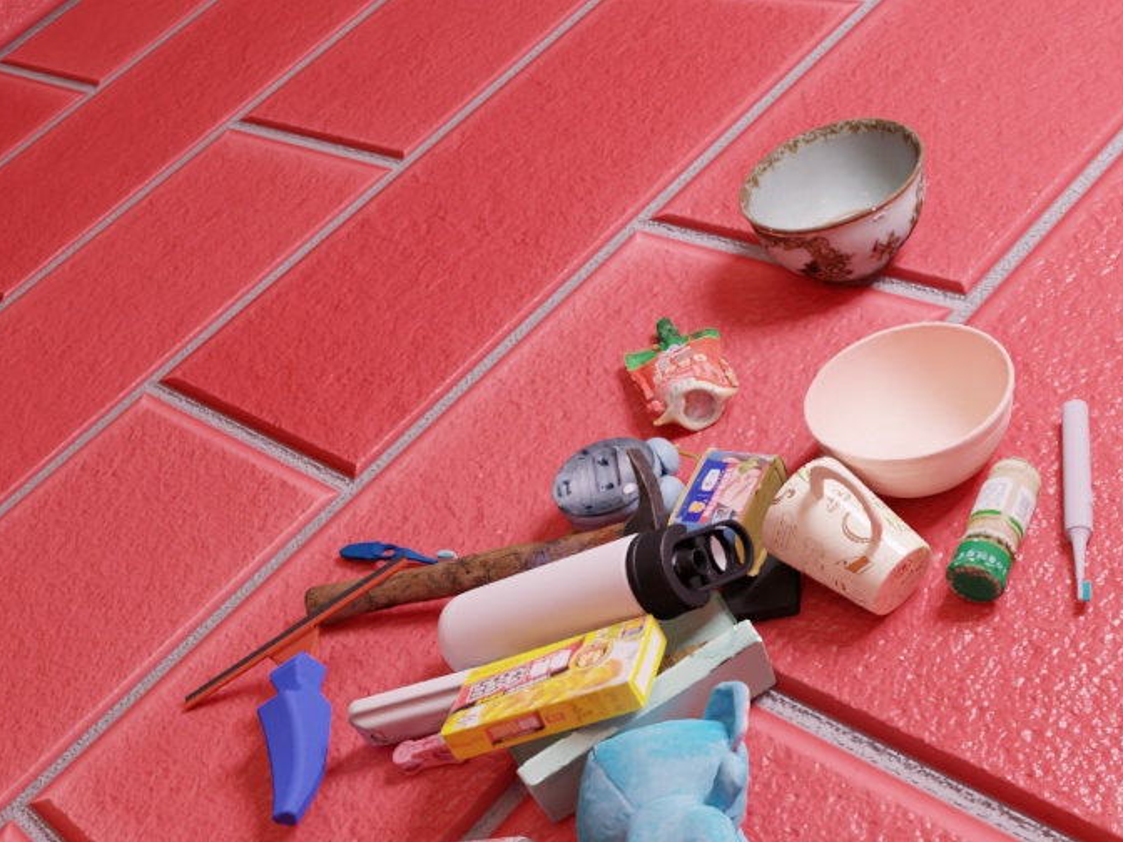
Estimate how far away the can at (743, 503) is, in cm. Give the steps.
Edges: (710, 448), (753, 572)
Physical size parallel to the image plane ≈ 9.7 cm
Size in the image = √((753 - 710)² + (572 - 448)²) = 131 px
Focal length ≈ 1530 px
Distance from the camera = focal length · physical size / size in the image = 1530 · 9.7 / 131 = 113.3 cm
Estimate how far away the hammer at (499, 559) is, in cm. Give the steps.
Edges: (305, 607), (677, 478)
Physical size parallel to the image plane ≈ 31.1 cm
Size in the image = √((677 - 305)² + (607 - 478)²) = 394 px
Distance from the camera = focal length · physical size / size in the image = 1530 · 31.1 / 394 = 120.8 cm
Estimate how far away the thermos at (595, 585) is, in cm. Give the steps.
Edges: (437, 637), (753, 547)
Physical size parallel to the image plane ≈ 23.7 cm
Size in the image = √((753 - 437)² + (637 - 547)²) = 329 px
Distance from the camera = focal length · physical size / size in the image = 1530 · 23.7 / 329 = 110.2 cm
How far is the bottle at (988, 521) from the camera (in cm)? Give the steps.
Edges: (1025, 460), (967, 599)
Physical size parallel to the image plane ≈ 10.4 cm
Size in the image = √((1025 - 967)² + (599 - 460)²) = 151 px
Distance from the camera = focal length · physical size / size in the image = 1530 · 10.4 / 151 = 105.4 cm
